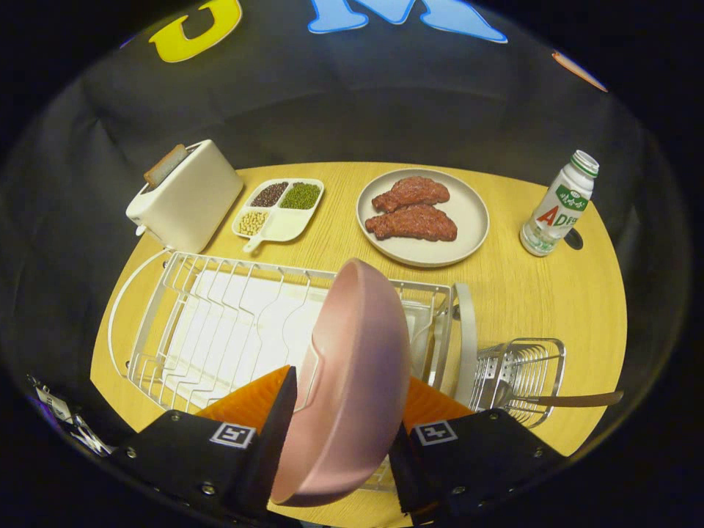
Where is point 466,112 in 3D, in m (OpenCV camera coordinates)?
(0.217, -0.322, 0.318)

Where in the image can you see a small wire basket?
(521, 370)

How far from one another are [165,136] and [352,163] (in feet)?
1.863

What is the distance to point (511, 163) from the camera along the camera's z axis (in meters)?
0.374

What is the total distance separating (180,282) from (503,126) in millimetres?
693

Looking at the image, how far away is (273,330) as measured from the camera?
286 millimetres

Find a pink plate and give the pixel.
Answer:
(353,367)

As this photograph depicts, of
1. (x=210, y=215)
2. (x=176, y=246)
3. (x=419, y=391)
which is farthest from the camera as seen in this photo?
(x=210, y=215)

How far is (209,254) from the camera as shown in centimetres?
39.6

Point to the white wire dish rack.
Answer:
(205,323)

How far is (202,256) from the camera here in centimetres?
28.4

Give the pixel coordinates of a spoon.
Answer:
(565, 400)

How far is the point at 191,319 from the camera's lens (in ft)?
1.026

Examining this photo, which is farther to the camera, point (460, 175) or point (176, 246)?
point (460, 175)

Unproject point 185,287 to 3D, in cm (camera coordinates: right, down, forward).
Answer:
(-29.1, 4.5, 34.8)

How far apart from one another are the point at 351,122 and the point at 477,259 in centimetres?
37.7

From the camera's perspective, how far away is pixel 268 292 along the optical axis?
0.317 meters

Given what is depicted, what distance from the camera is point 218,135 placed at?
0.455 metres

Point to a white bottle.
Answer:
(557,205)

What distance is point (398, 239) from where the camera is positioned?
0.338 m

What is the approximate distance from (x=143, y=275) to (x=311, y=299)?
0.453 metres

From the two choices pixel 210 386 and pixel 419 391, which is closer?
pixel 419 391

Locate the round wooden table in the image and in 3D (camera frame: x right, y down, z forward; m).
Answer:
[543,301], at (0.262, 0.053, 0.247)
